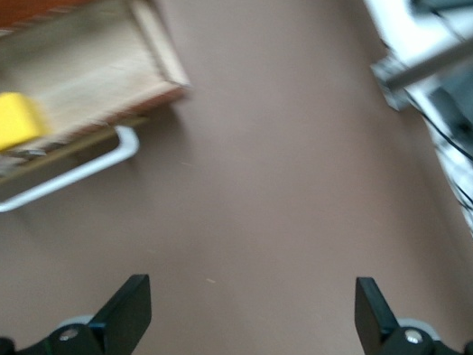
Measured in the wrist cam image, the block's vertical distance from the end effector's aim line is 3.0 inches up.
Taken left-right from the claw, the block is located 10.1 inches left.
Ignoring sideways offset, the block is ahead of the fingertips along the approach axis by 7.9 inches.
